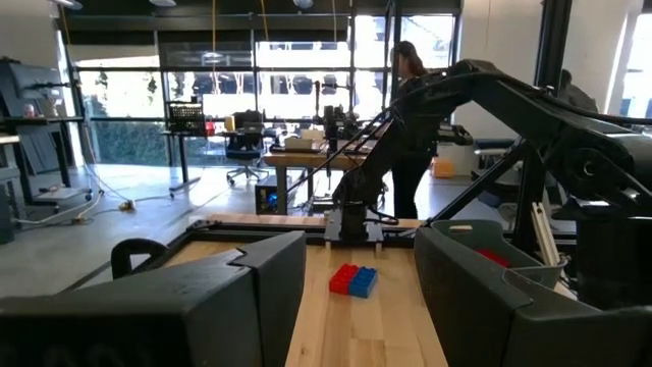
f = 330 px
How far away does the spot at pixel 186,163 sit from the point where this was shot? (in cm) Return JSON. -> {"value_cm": 455}
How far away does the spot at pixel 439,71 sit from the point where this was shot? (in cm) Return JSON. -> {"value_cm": 43}
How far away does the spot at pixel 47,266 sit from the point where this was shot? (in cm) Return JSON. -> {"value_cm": 230}
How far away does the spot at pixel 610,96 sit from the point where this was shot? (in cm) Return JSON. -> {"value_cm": 367}
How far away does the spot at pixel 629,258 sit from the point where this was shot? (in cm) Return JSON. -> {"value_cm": 27}
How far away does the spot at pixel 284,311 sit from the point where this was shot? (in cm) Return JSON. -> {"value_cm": 8}
